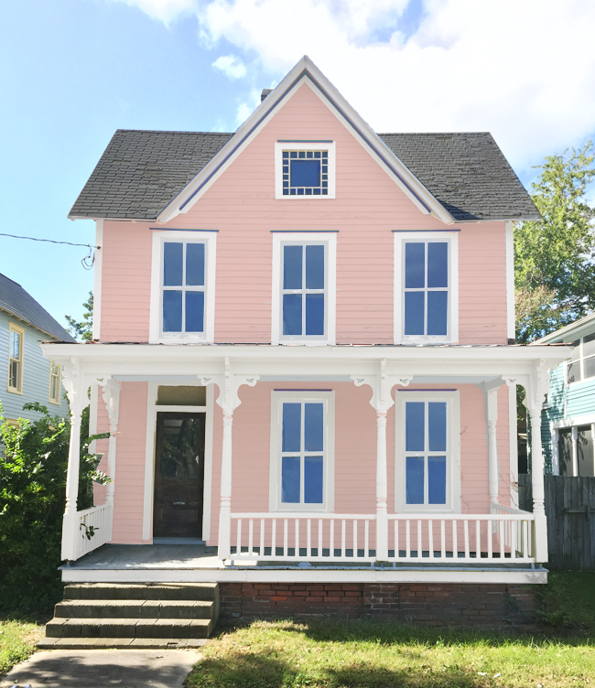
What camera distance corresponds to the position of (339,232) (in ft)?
38.1

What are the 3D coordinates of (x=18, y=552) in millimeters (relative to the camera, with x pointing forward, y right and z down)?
(9242, -3985, 2977)

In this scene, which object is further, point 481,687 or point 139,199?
point 139,199

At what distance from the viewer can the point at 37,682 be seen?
676 cm

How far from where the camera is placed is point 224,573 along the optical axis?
29.7 ft

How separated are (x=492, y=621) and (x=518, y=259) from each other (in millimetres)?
23316

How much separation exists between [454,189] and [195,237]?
16.2 feet

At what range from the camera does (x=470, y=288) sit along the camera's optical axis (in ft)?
37.8

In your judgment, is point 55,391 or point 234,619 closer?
point 234,619

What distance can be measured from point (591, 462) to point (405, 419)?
881cm

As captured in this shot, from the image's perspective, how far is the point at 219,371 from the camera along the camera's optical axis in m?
9.80

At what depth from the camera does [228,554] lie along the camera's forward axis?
30.6ft

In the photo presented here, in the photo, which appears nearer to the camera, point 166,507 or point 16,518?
point 16,518

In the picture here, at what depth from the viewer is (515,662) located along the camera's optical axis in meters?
7.42

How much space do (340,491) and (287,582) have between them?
7.60 feet

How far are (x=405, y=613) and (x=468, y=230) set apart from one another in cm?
654

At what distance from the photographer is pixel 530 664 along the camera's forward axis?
7.39 metres

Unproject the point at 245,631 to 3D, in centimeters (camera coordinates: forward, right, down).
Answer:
(840, -67, 374)

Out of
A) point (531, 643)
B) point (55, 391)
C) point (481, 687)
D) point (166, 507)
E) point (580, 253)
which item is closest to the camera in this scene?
point (481, 687)

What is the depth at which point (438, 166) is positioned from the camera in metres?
12.9

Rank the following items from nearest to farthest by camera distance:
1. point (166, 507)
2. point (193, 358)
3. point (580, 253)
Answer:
point (193, 358) < point (166, 507) < point (580, 253)

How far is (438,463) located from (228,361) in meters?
4.23

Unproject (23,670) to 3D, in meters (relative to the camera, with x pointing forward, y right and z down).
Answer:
(7.10, -3.01, 3.58)
